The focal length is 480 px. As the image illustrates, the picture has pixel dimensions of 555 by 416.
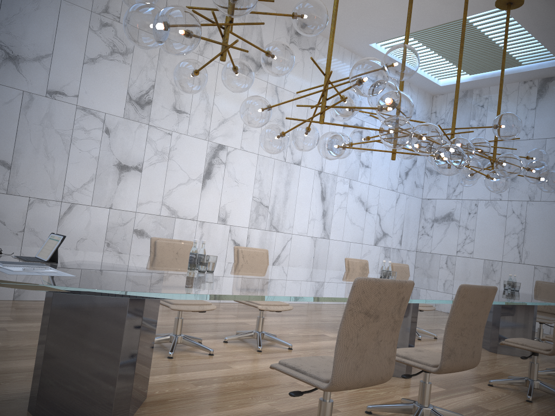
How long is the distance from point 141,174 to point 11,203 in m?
1.68

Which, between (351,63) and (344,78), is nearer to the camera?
(344,78)

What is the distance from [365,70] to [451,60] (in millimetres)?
7148

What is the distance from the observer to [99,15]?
20.7ft

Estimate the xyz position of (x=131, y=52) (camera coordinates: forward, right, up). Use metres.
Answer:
(6.61, -2.00, 2.14)

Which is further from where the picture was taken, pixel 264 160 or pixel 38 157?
pixel 264 160

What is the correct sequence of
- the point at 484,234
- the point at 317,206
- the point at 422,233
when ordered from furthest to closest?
the point at 422,233 → the point at 484,234 → the point at 317,206

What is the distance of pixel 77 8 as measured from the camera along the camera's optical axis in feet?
20.1

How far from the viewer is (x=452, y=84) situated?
1063 centimetres

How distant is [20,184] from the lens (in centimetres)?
576

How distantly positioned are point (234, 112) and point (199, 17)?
1.52 meters

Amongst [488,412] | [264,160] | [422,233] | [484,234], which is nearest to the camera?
[488,412]

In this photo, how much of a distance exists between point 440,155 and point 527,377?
7.43 ft

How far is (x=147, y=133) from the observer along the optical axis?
680 centimetres

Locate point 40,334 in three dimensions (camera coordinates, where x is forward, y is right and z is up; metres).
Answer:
(2.69, -1.33, -0.71)

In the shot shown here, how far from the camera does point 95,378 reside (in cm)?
263

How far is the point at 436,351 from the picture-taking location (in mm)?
5932

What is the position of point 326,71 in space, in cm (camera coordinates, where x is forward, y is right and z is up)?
(411, 42, 117)

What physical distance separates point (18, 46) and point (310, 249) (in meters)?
5.62

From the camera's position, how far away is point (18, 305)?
549 cm

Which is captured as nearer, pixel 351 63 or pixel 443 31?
pixel 443 31

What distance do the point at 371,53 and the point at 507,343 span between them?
665 centimetres

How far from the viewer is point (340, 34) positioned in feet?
29.0
